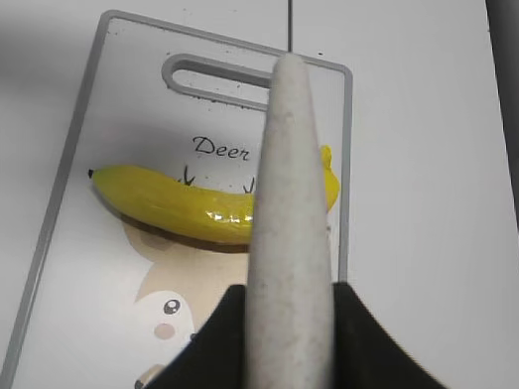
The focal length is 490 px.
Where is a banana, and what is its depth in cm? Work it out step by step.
Location: (175, 203)
Endpoints: (163, 229), (175, 181)
Apparent size = sqrt((175 - 163)^2 + (229 - 181)^2) = 49 px
True size ≈ 3.5 cm
Depth = focal length * true size / apparent size = 490 * 3.5 / 49 = 35.0 cm
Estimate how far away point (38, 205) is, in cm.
35.1
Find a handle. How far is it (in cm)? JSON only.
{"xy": [217, 79], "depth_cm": 42.6}
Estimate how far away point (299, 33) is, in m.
0.468
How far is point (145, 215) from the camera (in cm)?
34.1
